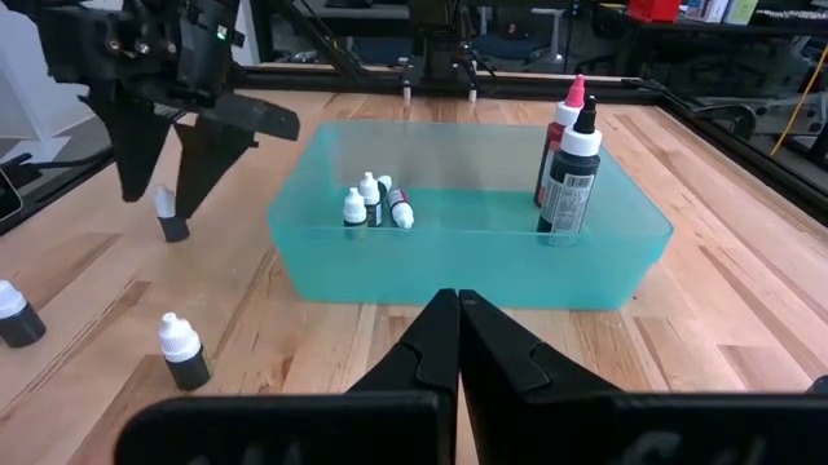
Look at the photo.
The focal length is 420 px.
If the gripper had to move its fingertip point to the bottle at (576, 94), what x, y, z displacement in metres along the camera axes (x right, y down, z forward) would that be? 0.120, -0.134, 0.237
